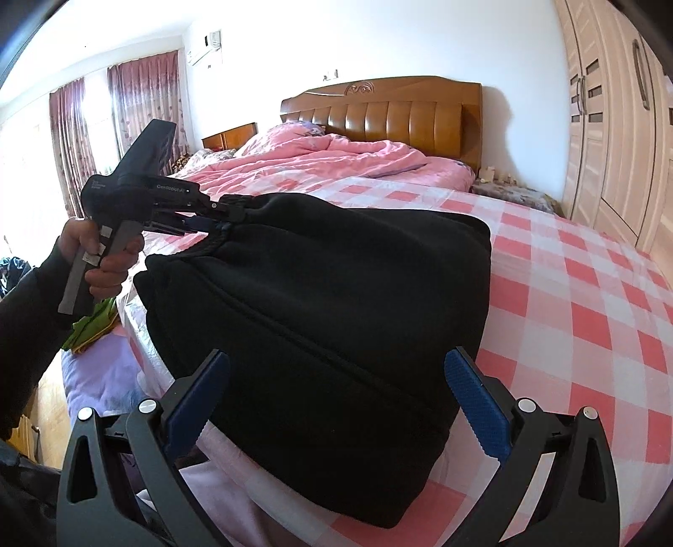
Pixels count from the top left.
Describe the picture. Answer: A hand holds a black gripper-like tool that grasps a dark garment over a bed in a bright bedroom, with another gripper's jaws in the foreground.
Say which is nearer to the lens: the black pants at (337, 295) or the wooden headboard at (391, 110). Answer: the black pants
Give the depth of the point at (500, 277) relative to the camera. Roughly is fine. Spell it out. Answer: twenty-five centimetres
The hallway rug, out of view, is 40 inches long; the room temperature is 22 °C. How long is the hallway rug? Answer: 40 inches
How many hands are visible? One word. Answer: One
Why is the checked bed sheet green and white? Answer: The checked sheet is actually pink and white, not green and white.
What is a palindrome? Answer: A palindrome is a word or phrase that reads the same forwards and backwards.
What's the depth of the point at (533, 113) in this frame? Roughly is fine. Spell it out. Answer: ninety-eight centimetres
